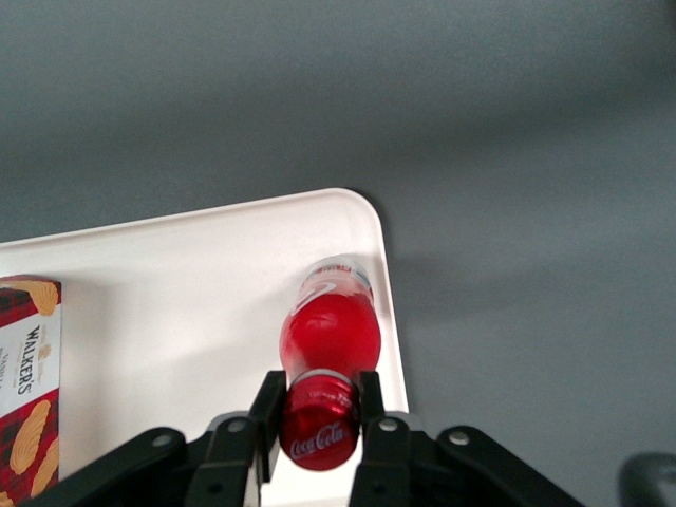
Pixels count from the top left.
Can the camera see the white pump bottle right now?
No.
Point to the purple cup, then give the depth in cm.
I don't see any purple cup in this image.
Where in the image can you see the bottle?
330,327
